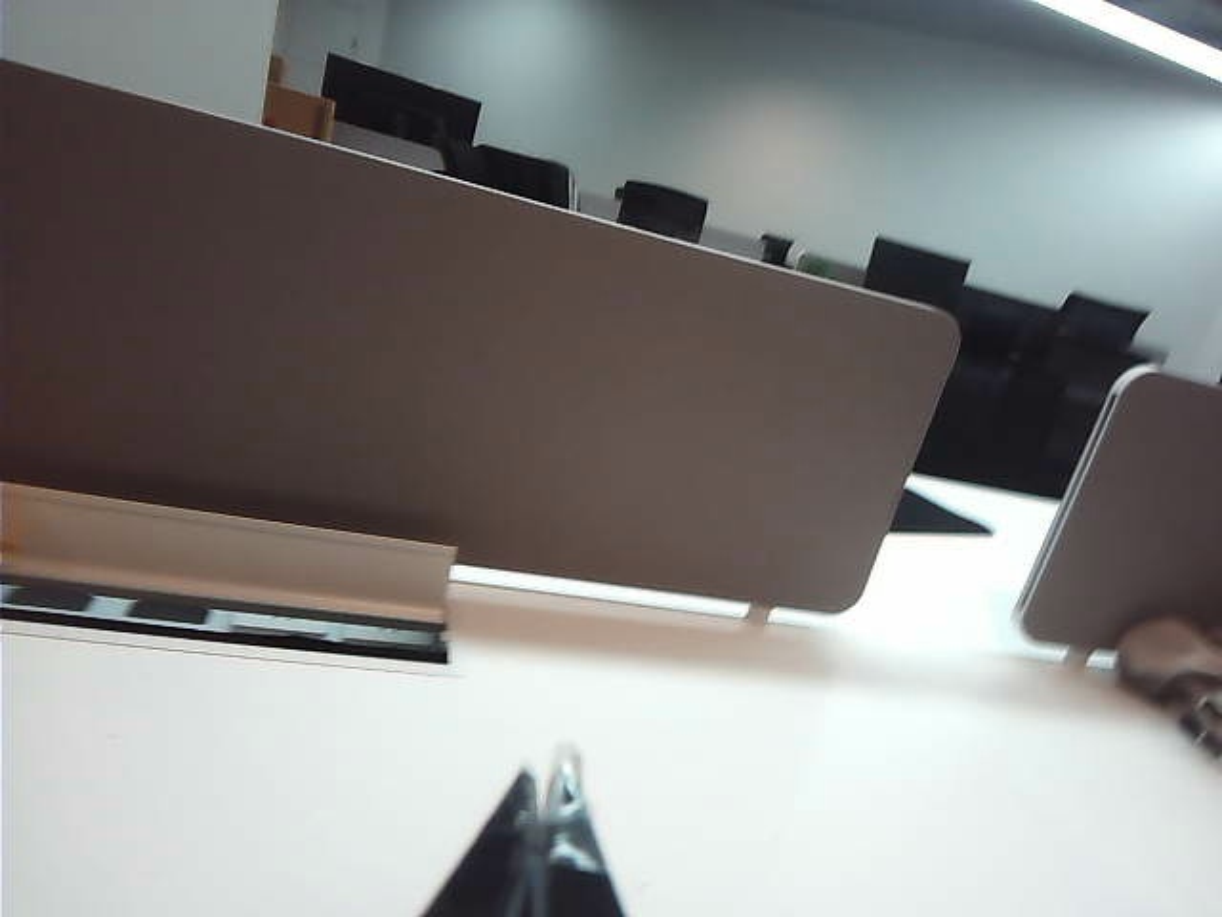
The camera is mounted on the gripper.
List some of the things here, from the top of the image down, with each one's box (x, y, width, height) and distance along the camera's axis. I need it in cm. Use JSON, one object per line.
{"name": "black computer monitor", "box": [321, 53, 160, 92], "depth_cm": 396.9}
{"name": "brown desk divider panel", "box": [0, 63, 957, 546], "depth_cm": 64.8}
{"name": "brown object", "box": [263, 82, 73, 59], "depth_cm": 346.5}
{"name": "black office chair", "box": [475, 145, 98, 63], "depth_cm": 270.9}
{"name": "black office chair", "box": [617, 181, 91, 62], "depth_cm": 302.2}
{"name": "black office chair", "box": [865, 237, 105, 78], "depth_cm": 401.3}
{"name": "black office chair", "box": [1058, 292, 91, 61], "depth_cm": 306.7}
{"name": "brown desk divider panel", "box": [1018, 367, 204, 283], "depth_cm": 92.5}

